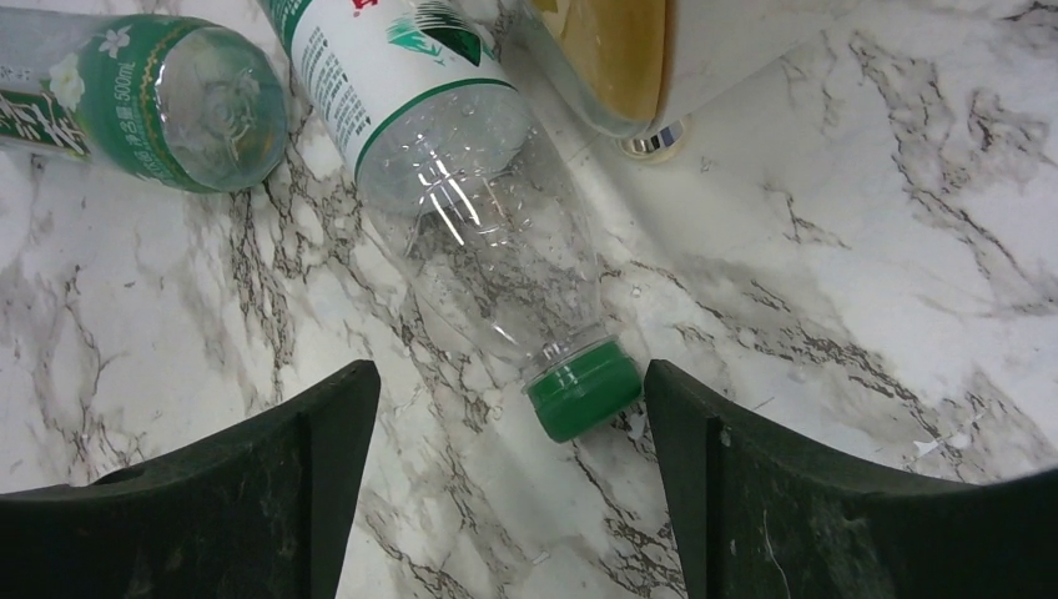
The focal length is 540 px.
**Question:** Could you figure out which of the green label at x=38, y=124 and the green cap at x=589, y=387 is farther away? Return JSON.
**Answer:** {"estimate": "green label"}

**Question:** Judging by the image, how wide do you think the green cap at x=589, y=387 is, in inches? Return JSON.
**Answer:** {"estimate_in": 0.8}

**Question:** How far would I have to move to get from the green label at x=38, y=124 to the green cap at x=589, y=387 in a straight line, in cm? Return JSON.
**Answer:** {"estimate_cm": 23.6}

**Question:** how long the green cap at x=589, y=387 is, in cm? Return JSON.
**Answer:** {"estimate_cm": 3.0}

